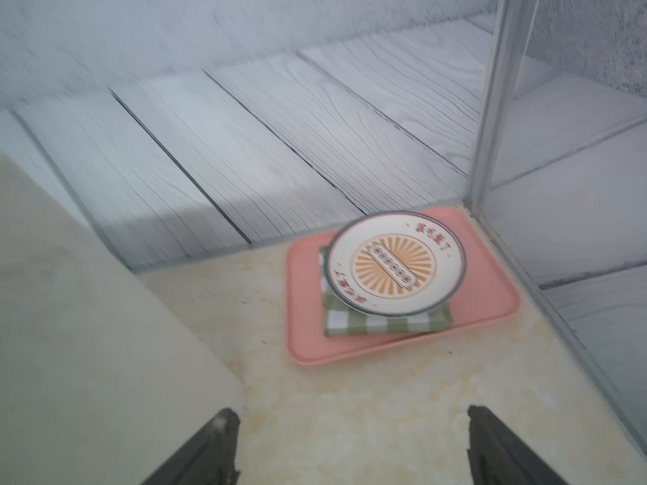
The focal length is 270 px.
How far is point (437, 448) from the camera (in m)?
0.257
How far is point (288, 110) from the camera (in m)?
0.398
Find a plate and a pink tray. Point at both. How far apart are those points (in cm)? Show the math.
Plate: pixel (394, 262), depth: about 38.2 cm
Pink tray: pixel (489, 268), depth: about 38.2 cm
Difference across the image: about 13.3 cm
Depth difference = 38.2 - 38.2 = 0.0 cm
Straight-line distance = sqrt(difference across the image^2 + depth difference^2) = sqrt(13.3^2 + 0.0^2) = 13.3 cm
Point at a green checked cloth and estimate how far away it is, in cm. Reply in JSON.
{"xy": [375, 325], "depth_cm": 32.2}
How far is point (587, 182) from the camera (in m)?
0.321
